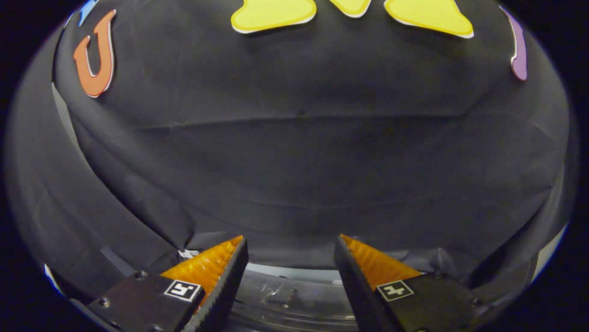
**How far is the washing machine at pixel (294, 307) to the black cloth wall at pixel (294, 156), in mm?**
322 millimetres.

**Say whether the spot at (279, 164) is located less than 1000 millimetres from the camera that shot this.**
Yes.

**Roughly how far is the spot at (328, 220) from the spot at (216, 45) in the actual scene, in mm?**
573 millimetres.

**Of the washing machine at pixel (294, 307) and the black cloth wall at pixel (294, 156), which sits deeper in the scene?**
The black cloth wall.

